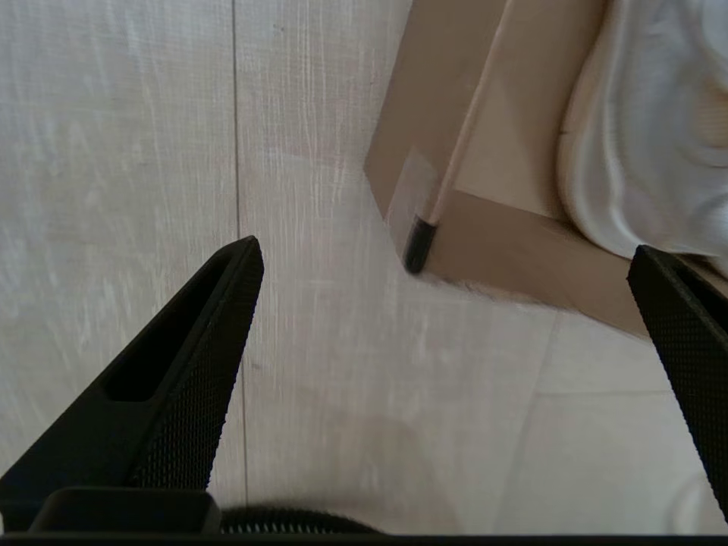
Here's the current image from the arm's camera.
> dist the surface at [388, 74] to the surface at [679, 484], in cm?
41.9 centimeters
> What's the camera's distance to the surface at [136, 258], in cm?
25.2 centimeters
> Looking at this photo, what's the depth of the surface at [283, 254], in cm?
26.2 centimeters
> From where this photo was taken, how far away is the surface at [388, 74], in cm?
23.0 centimeters
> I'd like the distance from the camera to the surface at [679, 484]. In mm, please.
402 millimeters
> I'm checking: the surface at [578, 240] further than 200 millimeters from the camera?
yes
